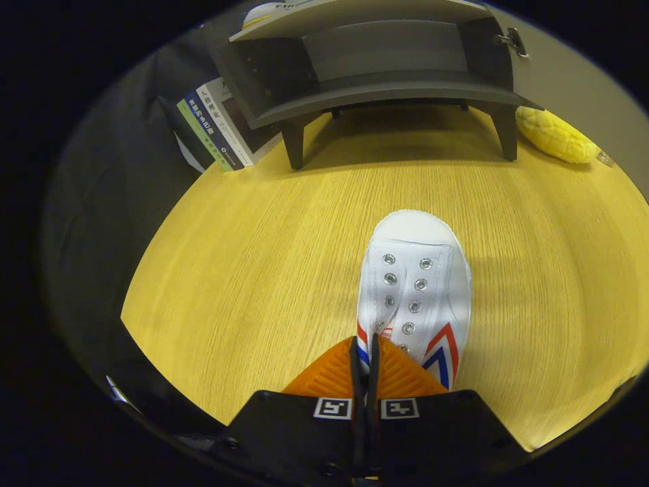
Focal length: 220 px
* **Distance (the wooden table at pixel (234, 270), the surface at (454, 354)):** 10 inches
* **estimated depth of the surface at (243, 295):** 10 inches
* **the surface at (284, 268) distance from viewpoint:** 10 inches
